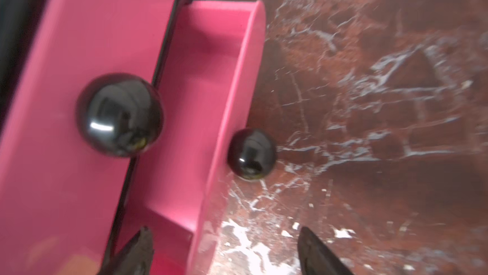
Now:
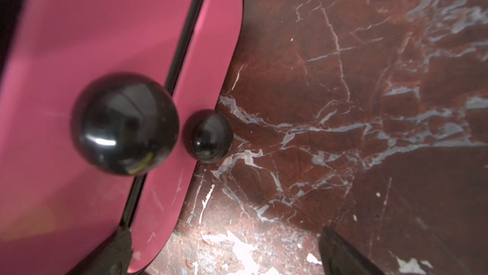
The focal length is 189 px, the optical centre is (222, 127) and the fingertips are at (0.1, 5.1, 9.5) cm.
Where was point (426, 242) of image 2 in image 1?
[350, 218]
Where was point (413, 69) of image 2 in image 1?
[341, 114]
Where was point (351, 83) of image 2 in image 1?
[308, 121]
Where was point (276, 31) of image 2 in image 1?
[262, 85]
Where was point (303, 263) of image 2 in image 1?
[280, 237]
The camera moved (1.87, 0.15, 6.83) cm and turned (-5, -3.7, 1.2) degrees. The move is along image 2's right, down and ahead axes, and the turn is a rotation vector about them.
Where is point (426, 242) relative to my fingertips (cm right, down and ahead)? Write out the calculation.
Match in image 1: (350, 218)
Lens distortion: small
Corrected for the turn = (350, 218) rotated by (5, 3.7, -1.2) degrees = (365, 199)
Shift in x = 365 - 426 = -61 px
Pixels from centre = 365 - 222 = 143 px
Depth = (focal length · move right - pixels from centre · move ahead) / shift = (189 · 1.87 - 143 · 6.83) / (-61) = (353.43 - 976.69) / (-61) = -623.26 / (-61) = 10.2 cm
Right of the camera ≈ 11.1 cm
Down from the camera ≈ 5.8 cm
Offset = (right, down, depth) - fingertips = (11.1, 5.8, 10.2) - (0.1, 5.1, 9.5) = (11.0, 0.7, 0.7) cm
Between the fingers? no
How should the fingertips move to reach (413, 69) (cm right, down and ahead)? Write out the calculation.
Match in image 1: (341, 114)
Lens distortion: small
Corrected for the turn = (341, 114) rotated by (5, 3.7, -1.2) degrees = (360, 94)
Shift in x = 360 - 413 = -53 px
Pixels from centre = 360 - 222 = 138 px
Depth = (focal length · move right - pixels from centre · move ahead) / shift = (189 · 1.87 - 138 · 6.83) / (-53) = (353.43 - 942.54) / (-53) = -589.11 / (-53) = 11.1 cm
Right of the camera ≈ 11.3 cm
Down from the camera ≈ -3.2 cm
Offset = (right, down, depth) - fingertips = (11.3, -3.2, 11.1) - (0.1, 5.1, 9.5) = (11.2, -8.3, 1.6) cm
Between the fingers? no
